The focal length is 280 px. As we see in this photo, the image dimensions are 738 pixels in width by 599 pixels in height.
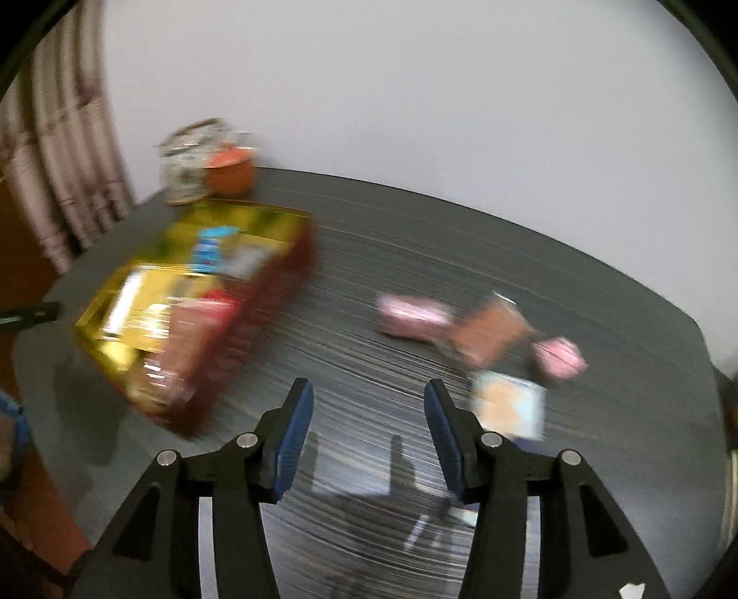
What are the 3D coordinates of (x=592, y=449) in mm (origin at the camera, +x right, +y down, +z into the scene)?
(201, 120, 170)

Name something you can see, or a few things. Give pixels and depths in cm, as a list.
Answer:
- pink wrapped sweet [411,318]: 22.5 cm
- pale packet [510,406]: 18.5 cm
- brownish packet [489,337]: 22.5 cm

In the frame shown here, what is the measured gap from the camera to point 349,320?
0.26 m

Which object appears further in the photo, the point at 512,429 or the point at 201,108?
the point at 201,108

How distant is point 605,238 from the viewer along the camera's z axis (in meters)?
0.32

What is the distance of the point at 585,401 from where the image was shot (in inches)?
7.91

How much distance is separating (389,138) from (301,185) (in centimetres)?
16.3

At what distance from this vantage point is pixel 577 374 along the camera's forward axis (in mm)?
220

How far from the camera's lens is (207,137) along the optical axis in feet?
1.21

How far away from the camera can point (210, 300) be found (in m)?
0.23

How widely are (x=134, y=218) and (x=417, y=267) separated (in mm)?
519

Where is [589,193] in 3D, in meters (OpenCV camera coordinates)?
(0.328, -0.177, 0.293)

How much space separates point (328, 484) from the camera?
16.5 centimetres

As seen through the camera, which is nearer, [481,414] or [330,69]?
[481,414]

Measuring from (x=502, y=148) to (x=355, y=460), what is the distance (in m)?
0.41

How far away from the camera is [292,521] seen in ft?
0.48

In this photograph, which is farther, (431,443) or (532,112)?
(532,112)

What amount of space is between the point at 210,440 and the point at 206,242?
21.6 cm
